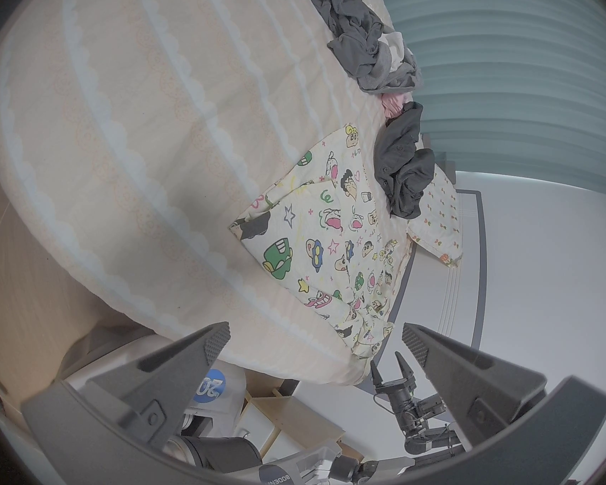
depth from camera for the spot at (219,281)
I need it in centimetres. 18.1 cm
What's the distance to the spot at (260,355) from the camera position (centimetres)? 24.1 cm
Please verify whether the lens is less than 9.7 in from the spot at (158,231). yes
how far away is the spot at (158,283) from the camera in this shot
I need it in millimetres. 137 mm
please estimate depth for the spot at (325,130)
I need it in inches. 10.3 in
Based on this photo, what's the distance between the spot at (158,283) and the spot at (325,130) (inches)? 11.6 in
